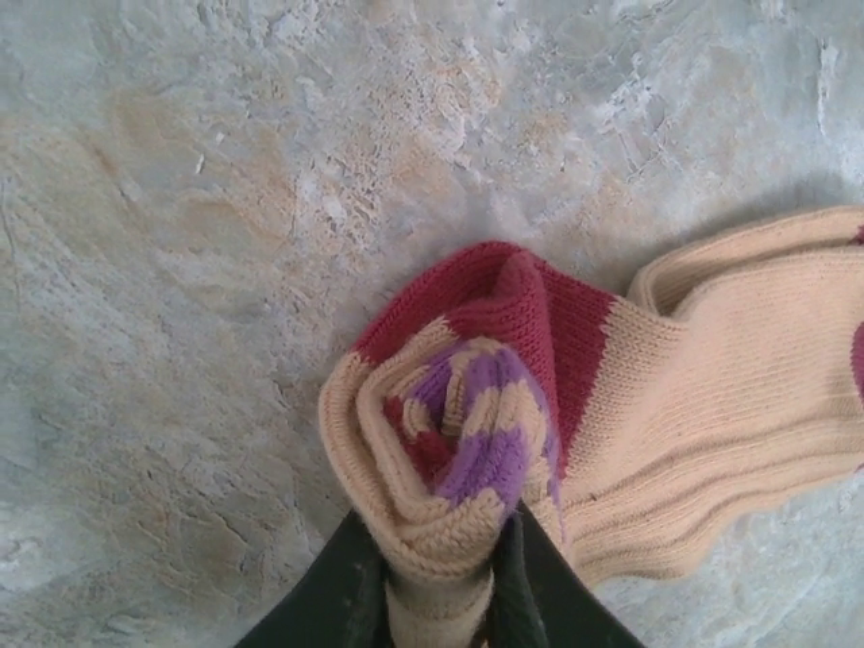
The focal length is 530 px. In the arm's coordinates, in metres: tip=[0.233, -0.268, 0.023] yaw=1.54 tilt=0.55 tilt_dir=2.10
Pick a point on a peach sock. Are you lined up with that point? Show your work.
Peach sock: at (716, 392)
Going straight down, the gripper lands at: (437, 508)
Offset right in the image ≈ 0.084 m
Offset up in the image ≈ 0.007 m
Image right, in the arm's axes = (cos(yaw), sin(yaw)) = (cos(1.54), sin(1.54)) = (0.031, 1.000)
Image up, in the arm's axes = (-sin(yaw), cos(yaw)) = (-1.000, 0.031)
Move = offset right × image right + offset up × image up = 0.084 × (0.031, 1.000) + 0.007 × (-1.000, 0.031) = (-0.004, 0.084) m
New position = tip + move = (0.233, -0.268) + (-0.004, 0.084) = (0.229, -0.184) m
Length of the move = √((-0.004)² + 0.084²) = 0.084 m
Lined up (within 0.02 m)? 0.084 ≥ 0.02, so no
